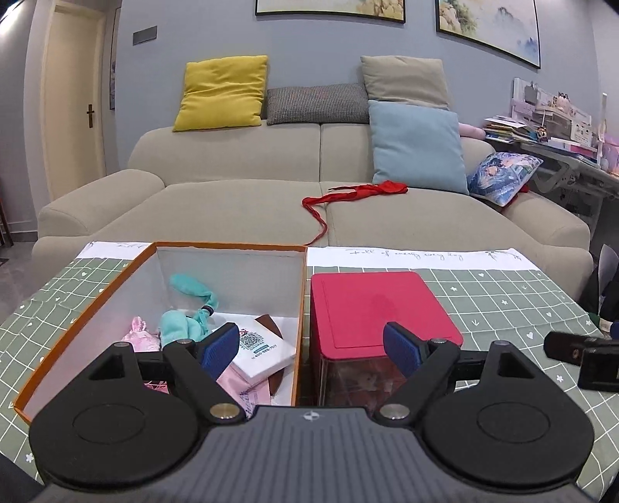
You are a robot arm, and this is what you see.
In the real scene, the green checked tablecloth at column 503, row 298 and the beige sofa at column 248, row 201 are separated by 73.7cm, point to point.
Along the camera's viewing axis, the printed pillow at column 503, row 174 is 94.0cm out.
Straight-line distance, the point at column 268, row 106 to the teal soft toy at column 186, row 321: 119.5cm.
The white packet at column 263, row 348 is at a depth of 30.7cm.
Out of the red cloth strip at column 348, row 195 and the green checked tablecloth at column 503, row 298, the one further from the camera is the red cloth strip.
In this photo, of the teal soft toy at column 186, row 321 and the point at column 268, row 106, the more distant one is the point at column 268, row 106.
